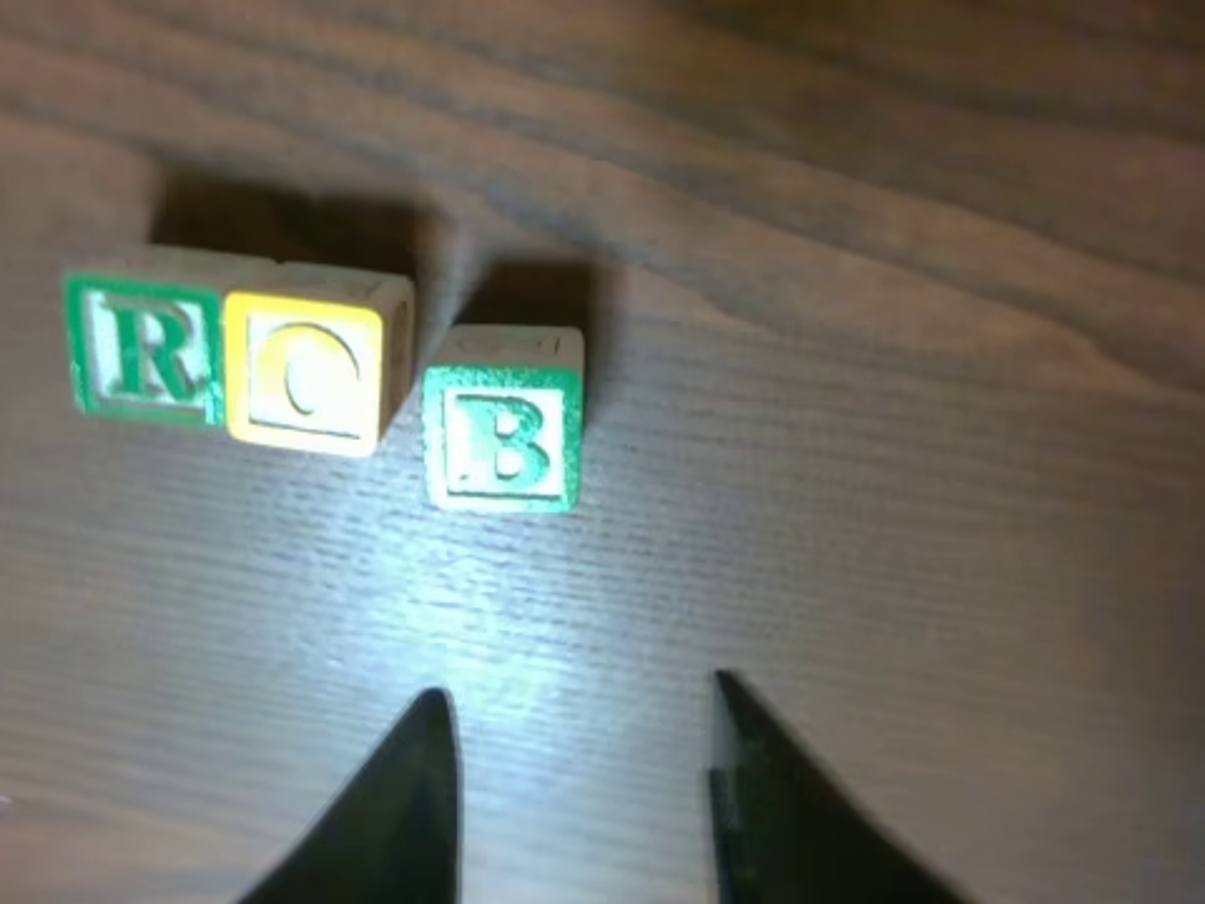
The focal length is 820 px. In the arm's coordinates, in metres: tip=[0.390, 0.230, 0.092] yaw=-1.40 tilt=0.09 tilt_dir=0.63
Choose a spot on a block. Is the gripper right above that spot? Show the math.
Block: at (503, 380)
Where the gripper would land: (575, 504)
Gap right in the image ≈ -0.014 m
Gap up in the image ≈ 0.025 m
Image right, in the arm's axes = (cos(yaw), sin(yaw)) = (cos(-1.40), sin(-1.40)) = (0.170, -0.985)
Image up, in the arm's axes = (-sin(yaw), cos(yaw)) = (0.985, 0.170)
Move = gap right · image right + gap up · image up = -0.014 · (0.170, -0.985) + 0.025 · (0.985, 0.170) = (0.022, 0.018) m
New position = tip + move = (0.390, 0.230) + (0.022, 0.018) = (0.412, 0.248) m
Length of the move = √(0.022² + 0.018²) = 0.028 m
Lined up (within 0.02 m)? 0.028 ≥ 0.02, so no
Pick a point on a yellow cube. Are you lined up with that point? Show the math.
Yellow cube: at (312, 327)
Where the gripper would land: (575, 504)
Gap right in the image ≈ -0.049 m
Gap up in the image ≈ 0.035 m
Image right, in the arm's axes = (cos(yaw), sin(yaw)) = (cos(-1.40), sin(-1.40)) = (0.170, -0.985)
Image up, in the arm's axes = (-sin(yaw), cos(yaw)) = (0.985, 0.170)
Move = gap right · image right + gap up · image up = -0.049 · (0.170, -0.985) + 0.035 · (0.985, 0.170) = (0.026, 0.054) m
New position = tip + move = (0.390, 0.230) + (0.026, 0.054) = (0.416, 0.284) m
Length of the move = √(0.026² + 0.054²) = 0.060 m
Lined up (within 0.02 m)? 0.060 ≥ 0.02, so no
